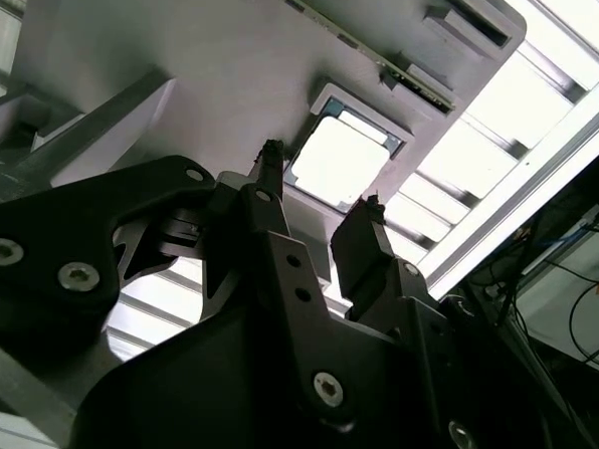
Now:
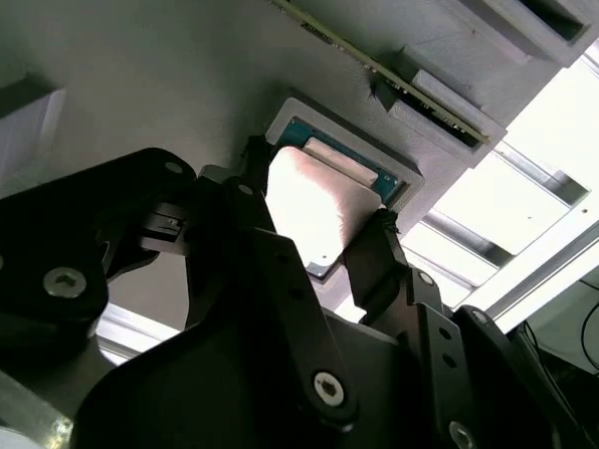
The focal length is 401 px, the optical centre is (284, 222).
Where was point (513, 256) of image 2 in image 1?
[480, 200]
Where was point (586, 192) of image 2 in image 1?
[528, 150]
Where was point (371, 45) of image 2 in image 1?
[380, 49]
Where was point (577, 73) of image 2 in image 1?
[515, 68]
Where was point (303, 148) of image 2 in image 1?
[337, 117]
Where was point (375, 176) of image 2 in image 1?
[385, 137]
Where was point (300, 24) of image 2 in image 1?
[336, 36]
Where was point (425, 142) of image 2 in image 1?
[416, 112]
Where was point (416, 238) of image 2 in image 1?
[410, 185]
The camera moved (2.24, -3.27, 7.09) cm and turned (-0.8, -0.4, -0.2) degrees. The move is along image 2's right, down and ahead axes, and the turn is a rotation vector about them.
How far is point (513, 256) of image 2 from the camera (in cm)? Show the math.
Match in image 1: (480, 200)
Lens distortion: small
Corrected for the turn = (480, 200) rotated by (0.8, 0.4, 0.2) degrees = (484, 195)
Parallax in y = 195 - 256 = -61 px
Pixels from centre = 195 - 222 = -27 px
Depth = (focal length * move down - pixels from centre * move ahead) / parallax = (401 * (-3.27) - (-27) * 7.09) / (-61) = (-1311.27 - (-191.43)) / (-61) = -1119.84 / (-61) = 18.4 cm
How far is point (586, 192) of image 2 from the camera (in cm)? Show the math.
Match in image 1: (528, 150)
Lens distortion: small
Corrected for the turn = (528, 150) rotated by (0.8, 0.4, 0.2) degrees = (533, 145)
Parallax in x = 533 - 586 = -53 px
Pixels from centre = 533 - 284 = 249 px
Depth = (focal length * move right - pixels from centre * move ahead) / parallax = (401 * 2.24 - 249 * 7.09) / (-53) = (898.24 - 1765.41) / (-53) = -867.17 / (-53) = 16.4 cm
